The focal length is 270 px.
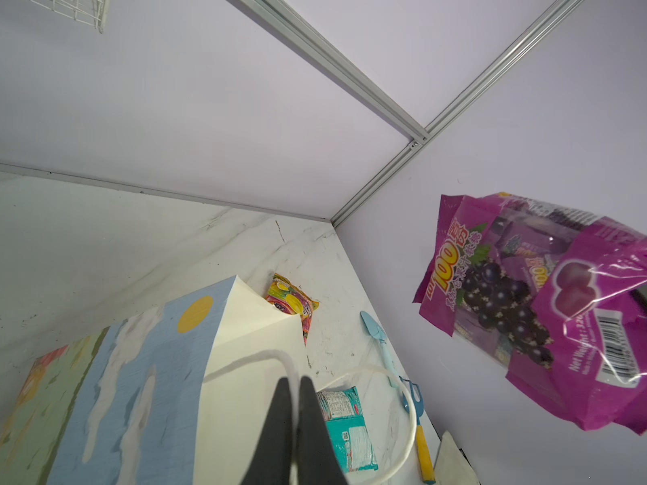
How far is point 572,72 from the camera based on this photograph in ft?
2.178

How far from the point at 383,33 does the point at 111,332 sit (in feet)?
1.975

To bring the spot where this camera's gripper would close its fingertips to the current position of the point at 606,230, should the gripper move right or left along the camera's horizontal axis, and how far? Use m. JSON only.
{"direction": "right", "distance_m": 0.220}

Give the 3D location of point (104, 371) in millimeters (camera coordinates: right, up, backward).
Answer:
(-147, -81, -169)

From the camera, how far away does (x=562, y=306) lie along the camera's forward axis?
242 millimetres

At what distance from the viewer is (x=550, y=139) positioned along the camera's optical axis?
68.4cm

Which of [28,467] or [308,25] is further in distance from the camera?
[308,25]

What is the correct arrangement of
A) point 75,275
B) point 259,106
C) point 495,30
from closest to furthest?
point 75,275
point 259,106
point 495,30

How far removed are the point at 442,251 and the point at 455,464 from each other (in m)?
0.661

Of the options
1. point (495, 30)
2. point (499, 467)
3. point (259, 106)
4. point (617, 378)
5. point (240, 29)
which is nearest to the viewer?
point (617, 378)

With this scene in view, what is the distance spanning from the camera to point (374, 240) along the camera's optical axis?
3.158 feet

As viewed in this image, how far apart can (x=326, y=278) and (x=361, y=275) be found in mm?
237

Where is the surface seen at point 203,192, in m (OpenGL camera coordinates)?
(-0.294, 0.112, -0.632)

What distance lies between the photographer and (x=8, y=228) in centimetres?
33.6

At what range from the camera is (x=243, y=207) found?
716 mm

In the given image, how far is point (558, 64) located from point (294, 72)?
0.625m

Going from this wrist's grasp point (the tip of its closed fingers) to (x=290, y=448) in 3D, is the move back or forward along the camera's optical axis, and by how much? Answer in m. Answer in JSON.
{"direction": "back", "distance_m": 0.027}

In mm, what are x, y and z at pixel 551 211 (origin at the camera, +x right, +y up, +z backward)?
(196, 26, -258)

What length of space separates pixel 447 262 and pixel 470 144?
591mm

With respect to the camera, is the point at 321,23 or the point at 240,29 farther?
the point at 321,23

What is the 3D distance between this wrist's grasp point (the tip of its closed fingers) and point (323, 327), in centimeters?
59.7

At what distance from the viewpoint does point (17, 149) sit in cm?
37.9

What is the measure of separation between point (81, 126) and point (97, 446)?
1.536 feet

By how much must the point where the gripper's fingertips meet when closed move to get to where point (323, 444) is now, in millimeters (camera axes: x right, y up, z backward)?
(9, 3, 29)

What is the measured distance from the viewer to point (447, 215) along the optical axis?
12.85 inches

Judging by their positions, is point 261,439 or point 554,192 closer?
point 261,439

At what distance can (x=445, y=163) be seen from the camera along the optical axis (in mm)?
824
